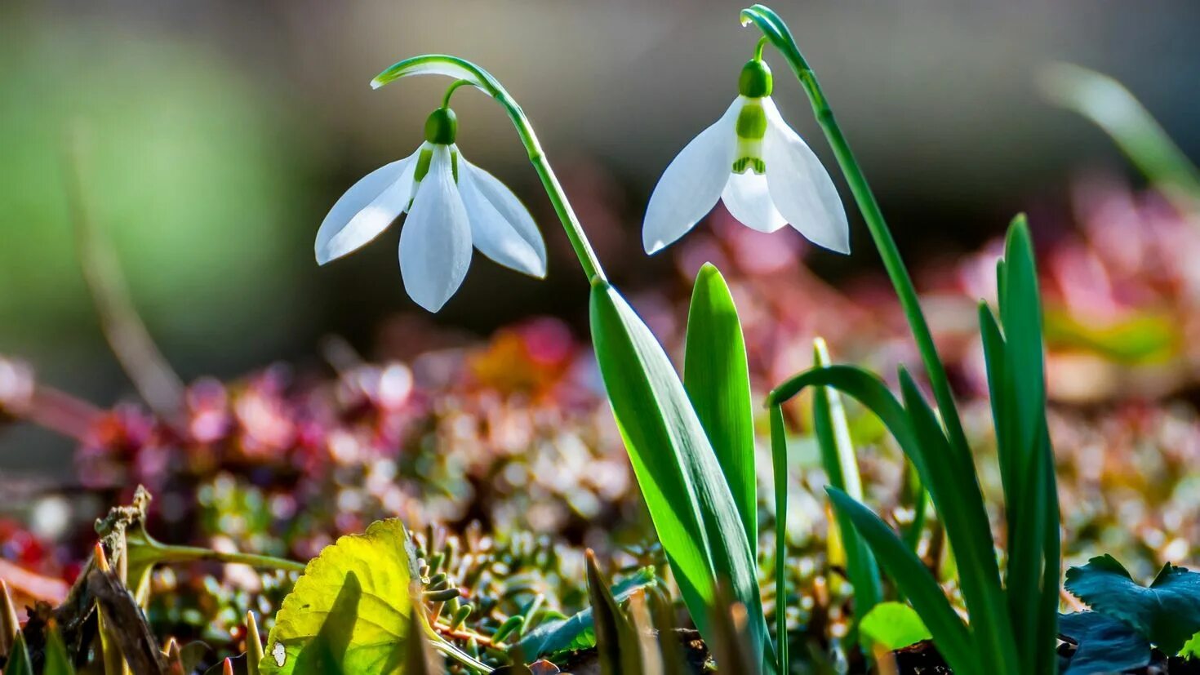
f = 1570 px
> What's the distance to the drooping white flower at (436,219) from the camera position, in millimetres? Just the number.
221
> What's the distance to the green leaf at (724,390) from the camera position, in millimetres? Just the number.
233
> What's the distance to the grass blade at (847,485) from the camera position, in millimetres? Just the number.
258
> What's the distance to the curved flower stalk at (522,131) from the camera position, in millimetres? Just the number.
225
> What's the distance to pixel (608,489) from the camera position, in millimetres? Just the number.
382
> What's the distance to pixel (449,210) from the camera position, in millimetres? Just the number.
221
